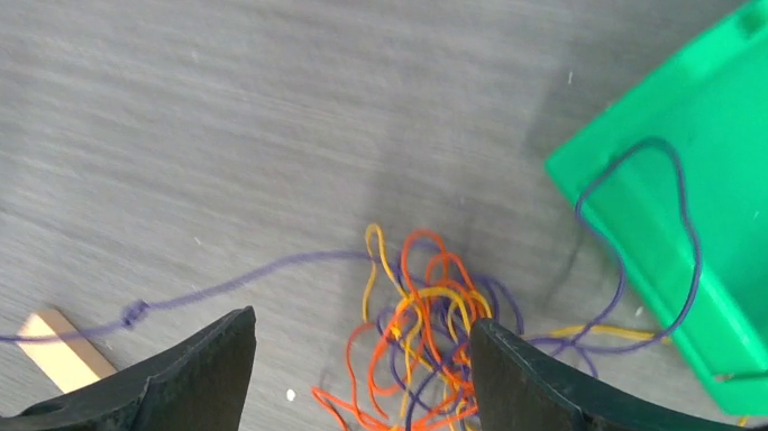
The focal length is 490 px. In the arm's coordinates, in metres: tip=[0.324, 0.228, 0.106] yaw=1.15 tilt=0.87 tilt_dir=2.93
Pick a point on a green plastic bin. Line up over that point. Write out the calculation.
Green plastic bin: at (739, 100)
Where the gripper would land: (407, 299)
Gap right in the picture ≈ 0.138 m
Gap up in the picture ≈ 0.085 m
Picture right, in the arm's axes = (cos(yaw), sin(yaw)) = (cos(1.15), sin(1.15)) = (0.408, 0.913)
Picture up, in the arm's axes = (-sin(yaw), cos(yaw)) = (-0.913, 0.408)
Move = gap right × picture right + gap up × picture up = 0.138 × (0.408, 0.913) + 0.085 × (-0.913, 0.408) = (-0.021, 0.161) m
New position = tip + move = (0.324, 0.228) + (-0.021, 0.161) = (0.303, 0.389) m
Distance to move = √((-0.021)² + 0.161²) = 0.162 m
Lined up already (within 0.02 m)? 0.162 ≥ 0.02, so no
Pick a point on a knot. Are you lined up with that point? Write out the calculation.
Knot: at (134, 313)
Where the gripper would land: (407, 299)
Gap right in the picture ≈ -0.159 m
Gap up in the picture ≈ -0.013 m
Picture right, in the arm's axes = (cos(yaw), sin(yaw)) = (cos(1.15), sin(1.15)) = (0.408, 0.913)
Picture up, in the arm's axes = (-sin(yaw), cos(yaw)) = (-0.913, 0.408)
Move = gap right × picture right + gap up × picture up = -0.159 × (0.408, 0.913) + (-0.013) × (-0.913, 0.408) = (-0.053, -0.150) m
New position = tip + move = (0.324, 0.228) + (-0.053, -0.150) = (0.271, 0.078) m
Distance to move = √((-0.053)² + (-0.150)²) = 0.159 m
Lined up (within 0.02 m)? 0.159 ≥ 0.02, so no
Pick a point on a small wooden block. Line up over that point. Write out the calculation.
Small wooden block: at (67, 359)
Where the gripper would land: (407, 299)
Gap right in the picture ≈ -0.192 m
Gap up in the picture ≈ -0.039 m
Picture right, in the arm's axes = (cos(yaw), sin(yaw)) = (cos(1.15), sin(1.15)) = (0.408, 0.913)
Picture up, in the arm's axes = (-sin(yaw), cos(yaw)) = (-0.913, 0.408)
Move = gap right × picture right + gap up × picture up = -0.192 × (0.408, 0.913) + (-0.039) × (-0.913, 0.408) = (-0.043, -0.191) m
New position = tip + move = (0.324, 0.228) + (-0.043, -0.191) = (0.281, 0.037) m
Distance to move = √((-0.043)² + (-0.191)²) = 0.196 m
Lined up already (within 0.02 m)? 0.196 ≥ 0.02, so no
